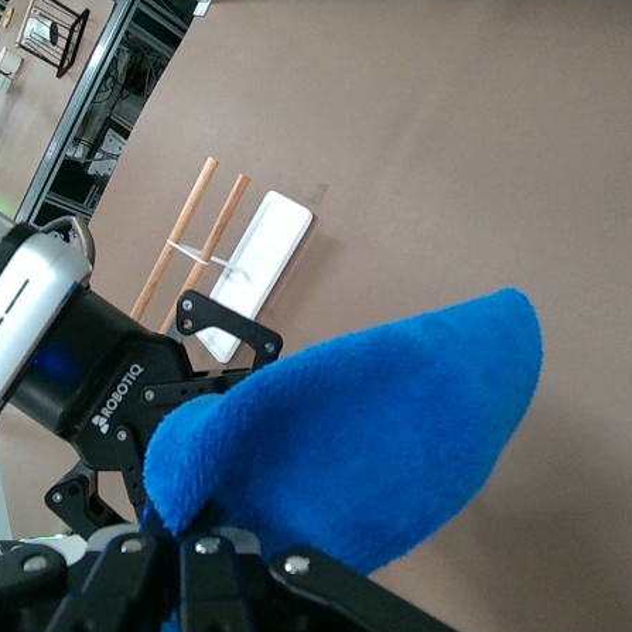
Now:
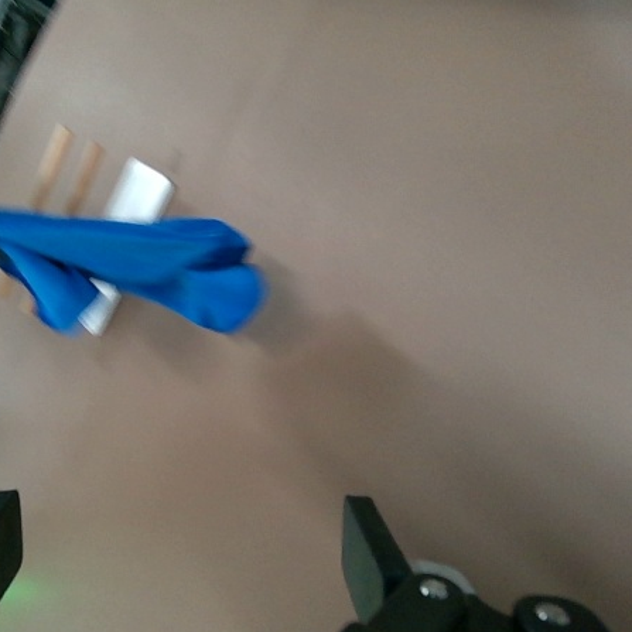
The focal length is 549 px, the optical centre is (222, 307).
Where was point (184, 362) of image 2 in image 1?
hidden
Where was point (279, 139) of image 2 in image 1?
[441, 175]
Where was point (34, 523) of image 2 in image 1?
hidden
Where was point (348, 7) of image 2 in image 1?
[526, 39]
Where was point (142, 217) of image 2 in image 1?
[279, 252]
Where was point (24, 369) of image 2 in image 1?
hidden
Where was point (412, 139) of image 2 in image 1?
[612, 180]
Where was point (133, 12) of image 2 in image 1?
[268, 42]
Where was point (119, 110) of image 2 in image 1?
[251, 140]
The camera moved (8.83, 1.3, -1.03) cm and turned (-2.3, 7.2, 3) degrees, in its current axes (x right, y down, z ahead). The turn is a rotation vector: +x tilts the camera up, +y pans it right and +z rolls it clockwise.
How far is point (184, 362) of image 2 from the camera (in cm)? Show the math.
Same point in image 1: hidden, so can't triangulate
Depth by eye: about 64.1 cm
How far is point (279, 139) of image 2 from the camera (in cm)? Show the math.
Same point in image 1: (441, 175)
Lens distortion: small
Corrected for the turn = (441, 175) rotated by (2.3, -7.2, -3) degrees = (359, 148)
Parallax in x = 359 - 279 = 80 px
Pixels from centre = 359 - 222 = 137 px
Depth = (focal length * move right - pixels from centre * move ahead) / parallax = (549 * 8.83 - 137 * (-1.03)) / 80 = (4847.67 - (-141.11)) / 80 = 4988.78 / 80 = 62.4 cm
